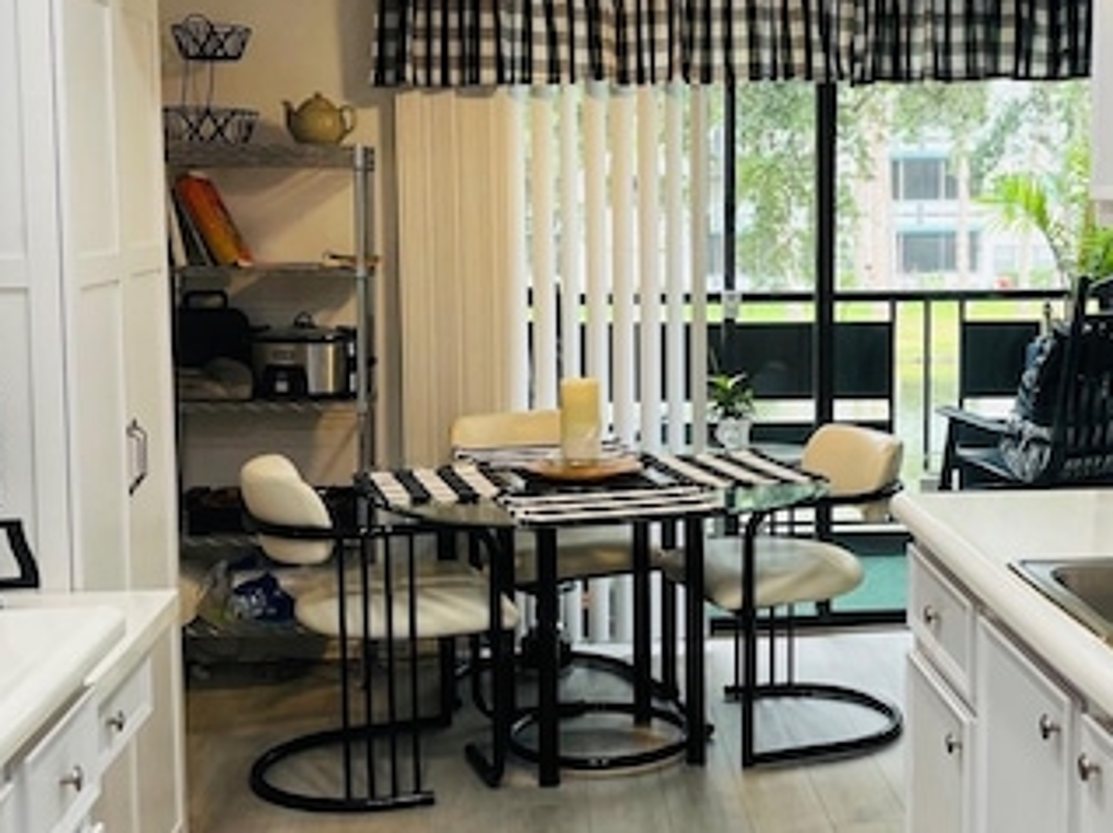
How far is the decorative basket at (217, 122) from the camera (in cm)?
483.2
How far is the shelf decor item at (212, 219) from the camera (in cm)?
471.5
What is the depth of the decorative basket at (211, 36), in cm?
478.9
